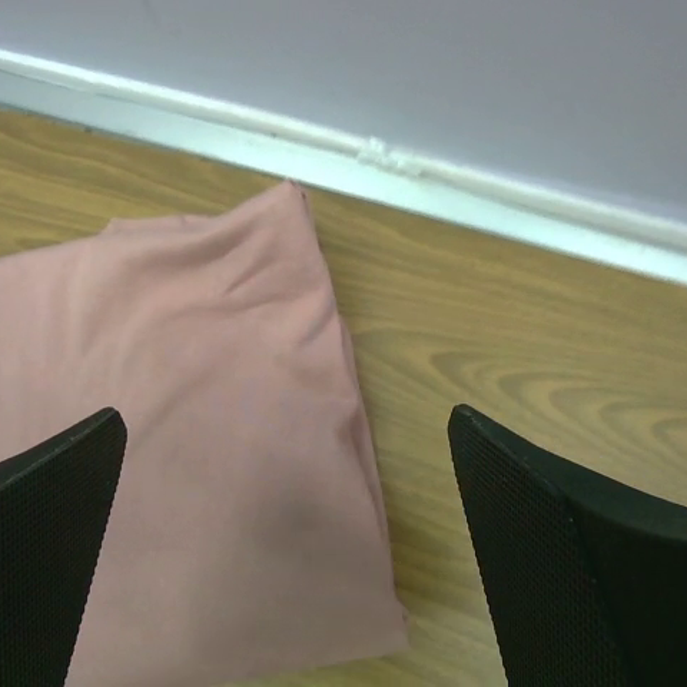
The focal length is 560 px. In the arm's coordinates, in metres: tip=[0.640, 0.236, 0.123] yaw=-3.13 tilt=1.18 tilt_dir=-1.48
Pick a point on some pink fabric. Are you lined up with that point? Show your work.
Pink fabric: pixel (246, 561)
Spot straight below the gripper: (332, 457)
Gap right in the picture ≈ -0.038 m
Gap up in the picture ≈ -0.043 m
Picture right, in the arm's axes = (cos(yaw), sin(yaw)) = (cos(-3.13), sin(-3.13)) = (-1.000, -0.012)
Picture up, in the arm's axes = (-sin(yaw), cos(yaw)) = (0.012, -1.000)
Move = gap right × picture right + gap up × picture up = -0.038 × (-1.000, -0.012) + (-0.043) × (0.012, -1.000) = (0.037, 0.043) m
Goal = tip + move = (0.640, 0.236) + (0.037, 0.043) = (0.677, 0.279) m
Length of the move = √(0.037² + 0.043²) = 0.057 m
Lined up (within 0.02 m)? 0.057 ≥ 0.02, so no
